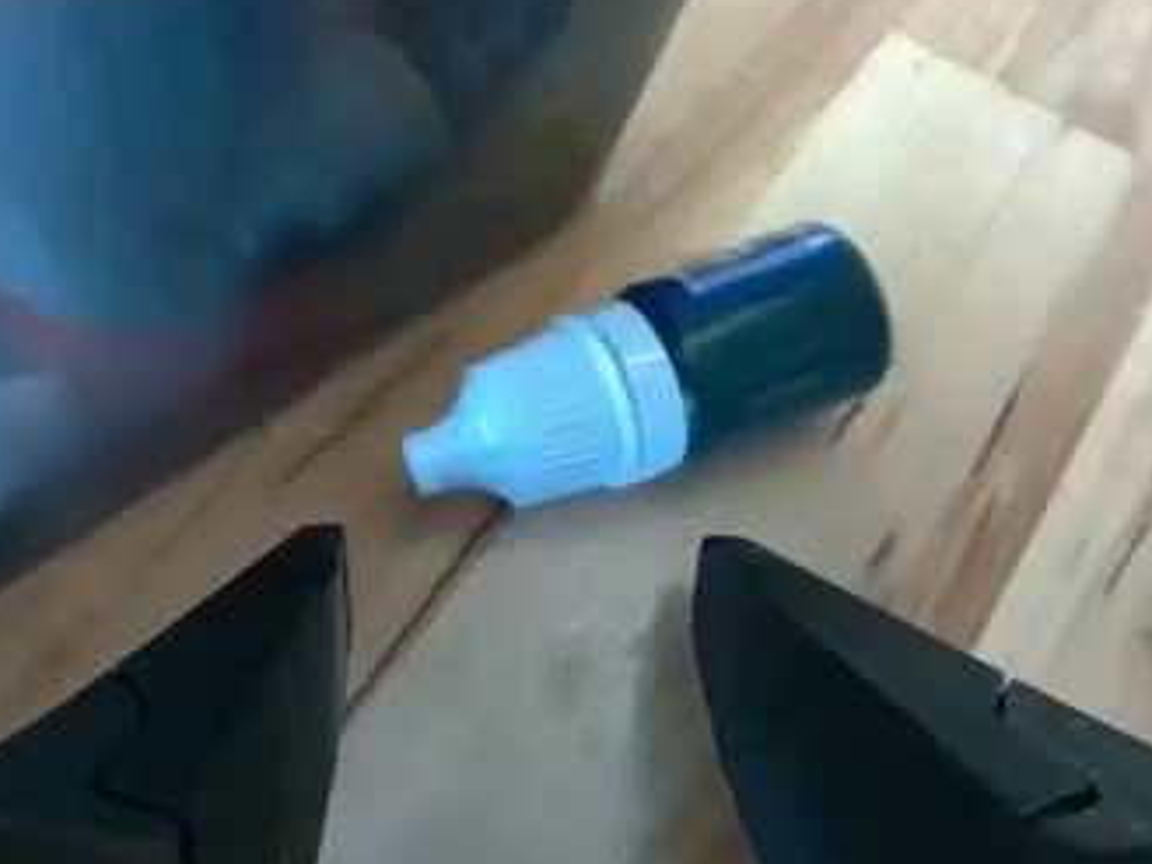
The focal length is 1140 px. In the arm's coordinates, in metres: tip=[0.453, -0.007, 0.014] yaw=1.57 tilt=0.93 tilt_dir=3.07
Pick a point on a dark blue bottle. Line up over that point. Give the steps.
Dark blue bottle: at (663, 365)
Where the gripper would land: (539, 600)
Offset right in the picture ~ 0.010 m
Offset up in the picture ~ 0.017 m
Picture right, in the arm's axes = (cos(yaw), sin(yaw)) = (cos(1.57), sin(1.57)) = (0.001, 1.000)
Picture up, in the arm's axes = (-sin(yaw), cos(yaw)) = (-1.000, 0.001)
Move = offset right * picture right + offset up * picture up = 0.010 * (0.001, 1.000) + 0.017 * (-1.000, 0.001) = (-0.017, 0.010) m
Goal = tip + move = (0.453, -0.007) + (-0.017, 0.010) = (0.436, 0.003) m
Distance to move = sqrt((-0.017)**2 + 0.010**2) = 0.01972 m
Lined up before the move (within 0.02 m)? 0.01972 < 0.02, so yes
